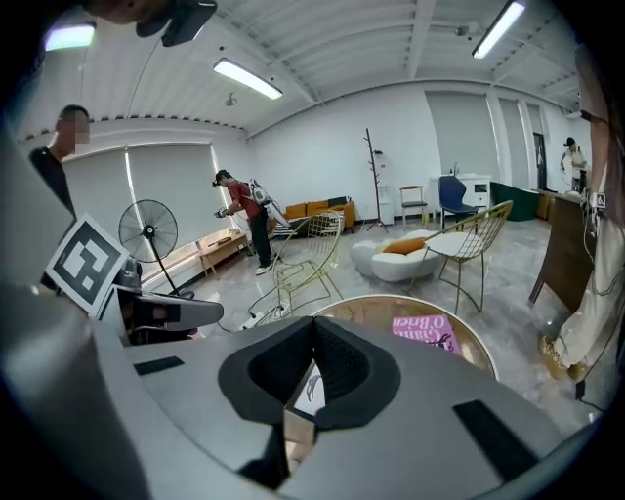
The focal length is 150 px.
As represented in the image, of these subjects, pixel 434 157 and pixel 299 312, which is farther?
pixel 434 157

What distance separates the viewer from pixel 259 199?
1820mm

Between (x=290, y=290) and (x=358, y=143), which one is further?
(x=358, y=143)

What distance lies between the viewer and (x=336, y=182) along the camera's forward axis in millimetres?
2969

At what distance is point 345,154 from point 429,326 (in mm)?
3128

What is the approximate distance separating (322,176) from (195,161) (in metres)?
2.70

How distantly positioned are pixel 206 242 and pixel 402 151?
417.7 centimetres

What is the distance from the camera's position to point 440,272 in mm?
1016

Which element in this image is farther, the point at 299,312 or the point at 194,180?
the point at 194,180

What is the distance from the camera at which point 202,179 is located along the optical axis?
8.146ft

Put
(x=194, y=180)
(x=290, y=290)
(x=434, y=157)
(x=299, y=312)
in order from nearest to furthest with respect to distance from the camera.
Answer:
1. (x=290, y=290)
2. (x=299, y=312)
3. (x=434, y=157)
4. (x=194, y=180)

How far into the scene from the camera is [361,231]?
2.62 meters

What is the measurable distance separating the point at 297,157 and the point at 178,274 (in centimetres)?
330.7

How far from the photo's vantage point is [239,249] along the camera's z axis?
3128mm

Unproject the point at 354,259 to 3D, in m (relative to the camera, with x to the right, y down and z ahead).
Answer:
(0.383, 0.141, 1.393)

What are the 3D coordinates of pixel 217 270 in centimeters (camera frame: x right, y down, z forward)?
(-182.2, 47.9, 247.6)

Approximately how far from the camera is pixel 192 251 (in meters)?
2.38

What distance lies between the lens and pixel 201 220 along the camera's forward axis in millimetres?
2520

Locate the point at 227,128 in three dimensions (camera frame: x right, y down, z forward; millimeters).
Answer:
(-2022, -2697, 2613)

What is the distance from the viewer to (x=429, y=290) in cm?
96.6

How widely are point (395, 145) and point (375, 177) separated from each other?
0.89 meters

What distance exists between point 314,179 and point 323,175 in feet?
0.72

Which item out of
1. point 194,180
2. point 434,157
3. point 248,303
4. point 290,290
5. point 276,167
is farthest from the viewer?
point 276,167
